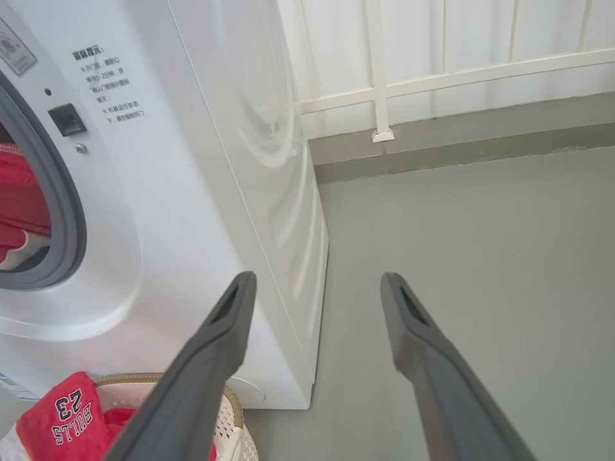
Prompt: What is the true 3D distance from the spot at column 186, row 108 to the white railing at column 474, row 71 (centimeters)?
Response: 107.8 cm.

Prompt: State how much farther from the camera the spot at column 394, row 86 is than the spot at column 192, row 274. Use centimeters.
Response: 76.6 cm.

Prompt: How far does the camera sit from the spot at column 31, row 308 (centimeters)?
Response: 40.4 cm.

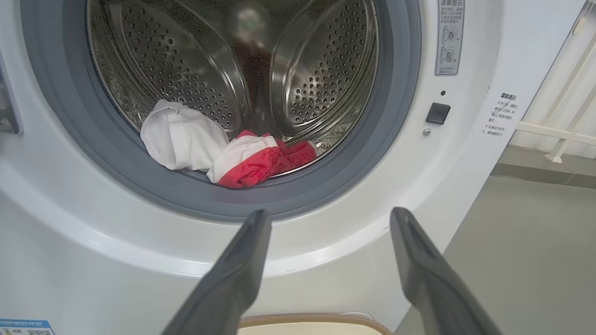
Prompt: What is the true 3D distance from the clothes at column 223, row 153 to the spot at column 308, row 321 (centimeters)?
Response: 27.8 cm.

Prompt: State how much farther from the camera the spot at column 574, row 133 is than the spot at column 308, row 321. Use centimeters.
Response: 94.0 cm.

Prompt: How far does the camera sit from the clothes at column 223, row 153 (centimeters)?
Response: 39.5 cm.

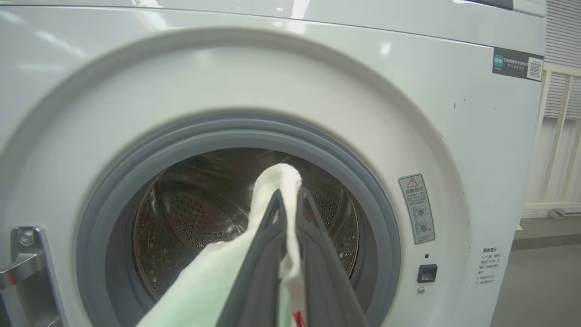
Prompt: What is the true 3D distance from the spot at column 406, row 194 to the spot at column 127, row 129 (centimeters)?
Response: 26.0 cm.

Prompt: How far does the camera sit from the spot at column 150, row 51 (centimeters)?
Response: 16.5 cm.

